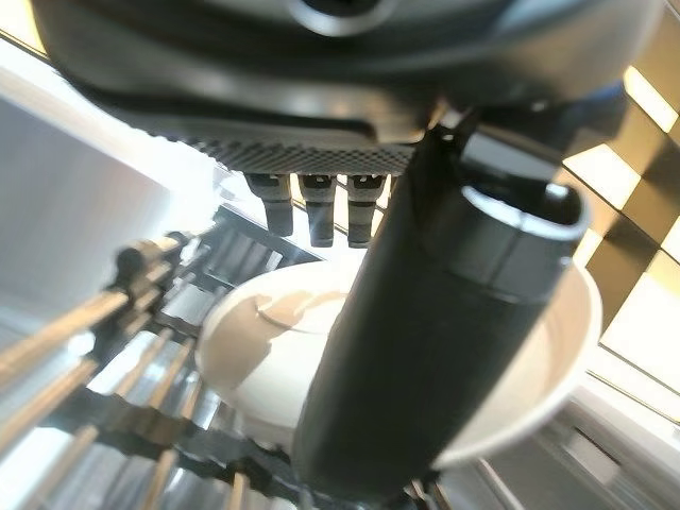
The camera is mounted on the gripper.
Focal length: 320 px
Looking at this photo, what's the depth of the spot at pixel (330, 481) in centimetres?
9.1 centimetres, roughly.
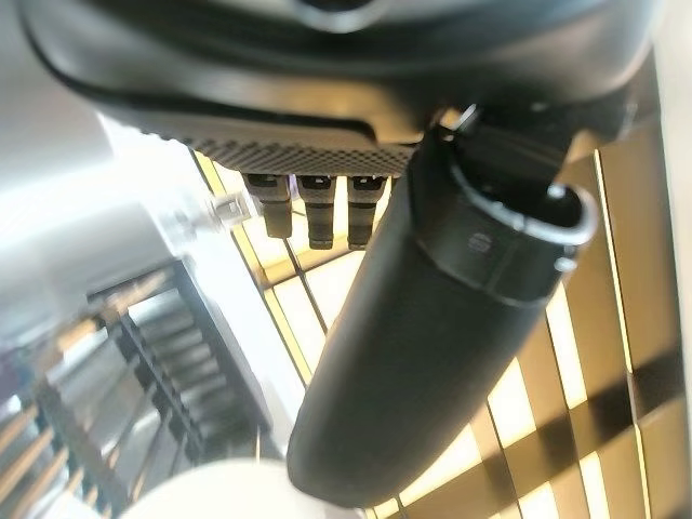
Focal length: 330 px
Looking at this photo, what's the depth of the spot at pixel (413, 394) in centimetres?
6.4 centimetres, roughly.
